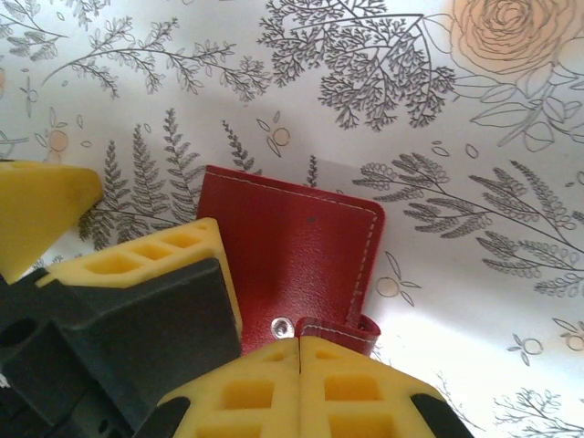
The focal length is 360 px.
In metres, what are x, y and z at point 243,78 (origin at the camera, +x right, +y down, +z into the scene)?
(-0.022, -0.060, 0.151)

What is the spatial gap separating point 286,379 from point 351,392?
0.047ft

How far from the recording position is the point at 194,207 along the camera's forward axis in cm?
16.2

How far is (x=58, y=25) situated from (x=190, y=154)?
10.5 centimetres

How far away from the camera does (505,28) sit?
119 mm

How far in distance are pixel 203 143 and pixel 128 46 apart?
6.3 cm

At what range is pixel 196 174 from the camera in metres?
0.161

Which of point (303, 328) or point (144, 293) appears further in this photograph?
point (303, 328)

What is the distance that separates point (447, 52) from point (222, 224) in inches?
4.06

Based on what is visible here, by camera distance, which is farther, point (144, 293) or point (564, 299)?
point (564, 299)

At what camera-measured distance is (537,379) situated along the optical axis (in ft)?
0.401

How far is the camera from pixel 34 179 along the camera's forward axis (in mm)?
154

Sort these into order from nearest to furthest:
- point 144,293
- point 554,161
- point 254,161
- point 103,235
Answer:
point 144,293, point 554,161, point 254,161, point 103,235

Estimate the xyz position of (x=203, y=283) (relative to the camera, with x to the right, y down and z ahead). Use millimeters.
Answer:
(-23, 16, 88)

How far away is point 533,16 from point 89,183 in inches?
7.66

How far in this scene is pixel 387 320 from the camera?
137 millimetres

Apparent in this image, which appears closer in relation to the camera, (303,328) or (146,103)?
(303,328)

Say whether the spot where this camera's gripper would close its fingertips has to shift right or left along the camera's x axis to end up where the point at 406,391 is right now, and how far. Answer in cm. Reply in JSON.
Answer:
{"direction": "right", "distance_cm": 1.9}

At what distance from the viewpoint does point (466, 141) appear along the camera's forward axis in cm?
12.5

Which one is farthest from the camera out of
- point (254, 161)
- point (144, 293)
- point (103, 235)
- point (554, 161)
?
point (103, 235)

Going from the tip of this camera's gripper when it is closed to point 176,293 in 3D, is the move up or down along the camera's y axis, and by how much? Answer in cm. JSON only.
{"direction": "up", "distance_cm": 1.8}

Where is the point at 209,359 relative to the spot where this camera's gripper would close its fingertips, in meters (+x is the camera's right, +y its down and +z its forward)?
(-0.025, 0.003, 0.005)

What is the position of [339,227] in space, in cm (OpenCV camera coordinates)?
(1.6, 0.3, 12.4)

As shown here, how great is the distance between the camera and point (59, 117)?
0.185 metres

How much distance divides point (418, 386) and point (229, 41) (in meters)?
0.147

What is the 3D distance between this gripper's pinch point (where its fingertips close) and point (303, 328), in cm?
3.0

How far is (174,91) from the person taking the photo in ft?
0.531
